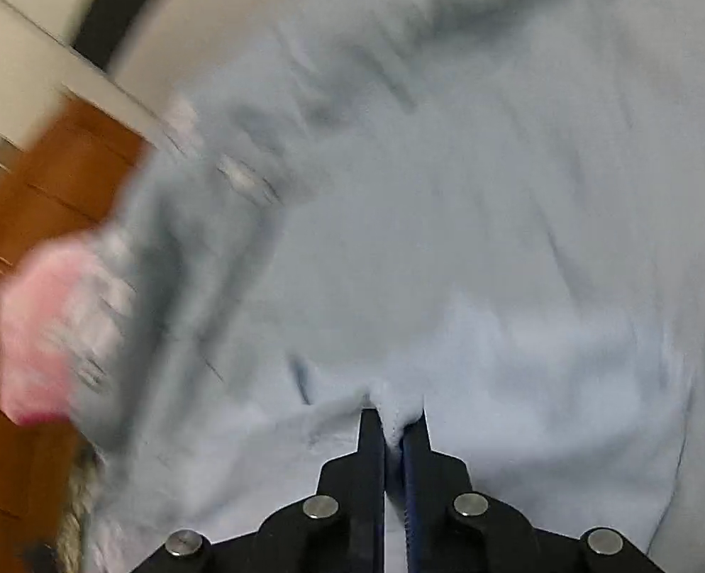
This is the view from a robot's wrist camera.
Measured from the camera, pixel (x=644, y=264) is 175 millimetres away.
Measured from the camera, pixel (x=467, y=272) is 258 millimetres away.
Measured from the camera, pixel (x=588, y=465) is 136 millimetres away.
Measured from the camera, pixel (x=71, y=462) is 915 millimetres away.
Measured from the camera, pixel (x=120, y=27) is 1214 millimetres away.
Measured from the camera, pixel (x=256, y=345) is 379 millimetres away.
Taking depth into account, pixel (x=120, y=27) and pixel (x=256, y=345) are 1512 millimetres apart.
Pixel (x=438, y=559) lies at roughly 68 millimetres from the camera.
